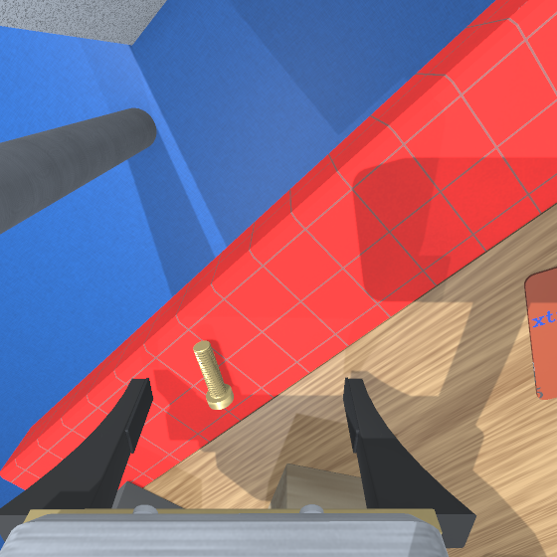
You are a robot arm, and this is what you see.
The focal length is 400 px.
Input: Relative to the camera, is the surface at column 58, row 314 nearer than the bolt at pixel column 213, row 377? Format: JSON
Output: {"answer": false}
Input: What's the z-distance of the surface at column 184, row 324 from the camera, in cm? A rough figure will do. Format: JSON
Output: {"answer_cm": 13}
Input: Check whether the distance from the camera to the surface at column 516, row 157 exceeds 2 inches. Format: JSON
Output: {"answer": true}
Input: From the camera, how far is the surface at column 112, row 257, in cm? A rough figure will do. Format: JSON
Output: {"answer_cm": 108}
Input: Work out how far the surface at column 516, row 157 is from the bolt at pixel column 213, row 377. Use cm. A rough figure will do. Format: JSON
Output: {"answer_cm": 11}
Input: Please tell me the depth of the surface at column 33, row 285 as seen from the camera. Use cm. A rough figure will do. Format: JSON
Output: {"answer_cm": 113}
